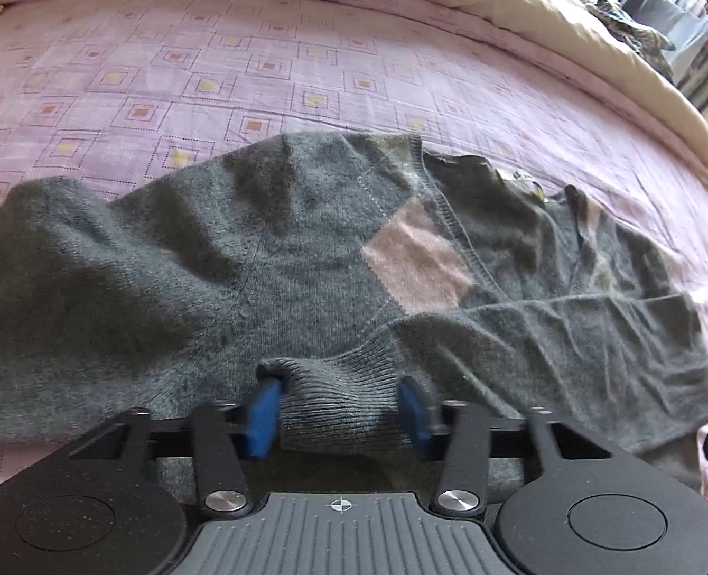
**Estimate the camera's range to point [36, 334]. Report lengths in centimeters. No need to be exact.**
13cm

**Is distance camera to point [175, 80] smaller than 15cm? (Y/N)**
N

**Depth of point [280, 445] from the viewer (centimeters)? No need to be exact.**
14cm

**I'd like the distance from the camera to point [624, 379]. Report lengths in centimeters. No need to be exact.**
22cm

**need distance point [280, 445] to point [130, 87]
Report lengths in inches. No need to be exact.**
10in

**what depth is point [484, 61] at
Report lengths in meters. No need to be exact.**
0.41m

